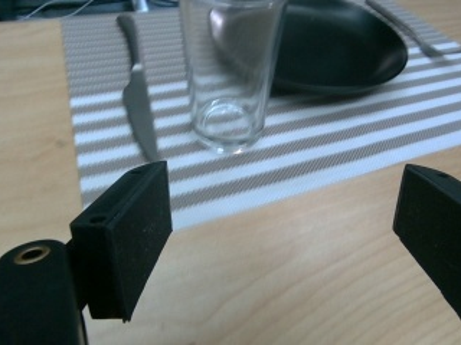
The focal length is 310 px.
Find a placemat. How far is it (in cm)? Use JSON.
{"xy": [451, 102], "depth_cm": 31.0}
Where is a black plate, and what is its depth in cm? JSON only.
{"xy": [343, 53], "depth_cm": 33.1}
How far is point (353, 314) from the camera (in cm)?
17.1
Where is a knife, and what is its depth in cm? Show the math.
Location: (134, 97)
Edge pixels: (122, 90), (148, 86)
Apparent span = √((148 − 122)² + (90 − 86)²) = 26 px
Actual span ≈ 2.2 cm
Depth = focal length × actual span ÷ apparent span = 310 × 2.2 ÷ 26 = 26.2 cm
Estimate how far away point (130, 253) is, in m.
0.074
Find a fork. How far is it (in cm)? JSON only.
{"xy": [430, 51], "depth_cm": 37.2}
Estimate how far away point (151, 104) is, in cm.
26.2
